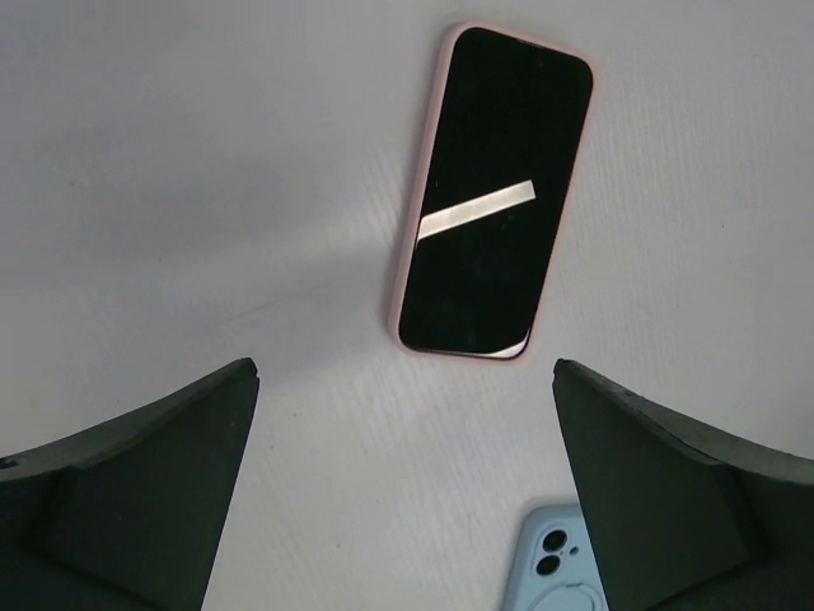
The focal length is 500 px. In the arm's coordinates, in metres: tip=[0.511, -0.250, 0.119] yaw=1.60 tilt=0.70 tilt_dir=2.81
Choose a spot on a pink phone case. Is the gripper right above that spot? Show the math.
Pink phone case: at (413, 217)
Going straight down, the gripper lands at: (350, 303)
Error right in the picture ≈ 0.030 m
Error up in the picture ≈ 0.040 m
Picture right, in the arm's axes = (cos(yaw), sin(yaw)) = (cos(1.60), sin(1.60)) = (-0.029, 1.000)
Picture up, in the arm's axes = (-sin(yaw), cos(yaw)) = (-1.000, -0.029)
Move = error right · picture right + error up · picture up = 0.030 · (-0.029, 1.000) + 0.040 · (-1.000, -0.029) = (-0.041, 0.029) m
Goal = tip + move = (0.511, -0.250) + (-0.041, 0.029) = (0.470, -0.221) m
Distance to move = √((-0.041)² + 0.029²) = 0.050 m
Lined up (within 0.02 m)? 0.050 ≥ 0.02, so no
